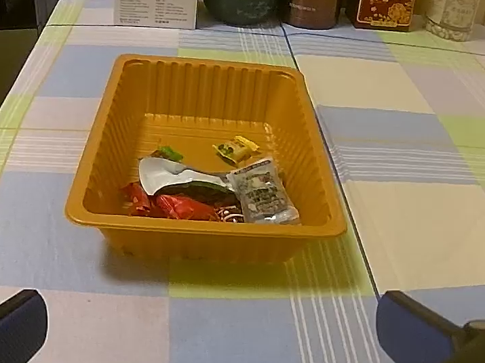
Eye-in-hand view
Input: Sweeping across the image from its left edge, which of the yellow candy @ [235, 148] or the silver packet @ [159, 172] would the gripper draw level with first?
Output: the silver packet
Input: Working rightmost-first in the camera view, which should be grasped before the other, the silver packet @ [159, 172] or the yellow candy @ [235, 148]?
Output: the yellow candy
